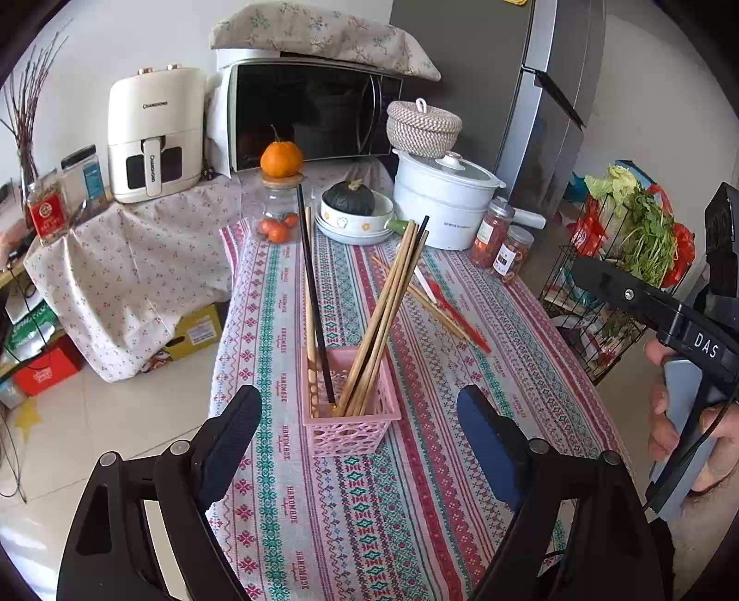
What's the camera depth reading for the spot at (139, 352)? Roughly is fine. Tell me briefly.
Roughly 507mm.
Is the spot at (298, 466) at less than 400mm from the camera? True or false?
true
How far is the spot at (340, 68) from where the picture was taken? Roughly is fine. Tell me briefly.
Somewhere near 471mm.
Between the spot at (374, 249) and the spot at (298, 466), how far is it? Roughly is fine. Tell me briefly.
About 437mm.
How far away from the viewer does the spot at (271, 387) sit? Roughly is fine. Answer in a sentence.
It's 325mm away.
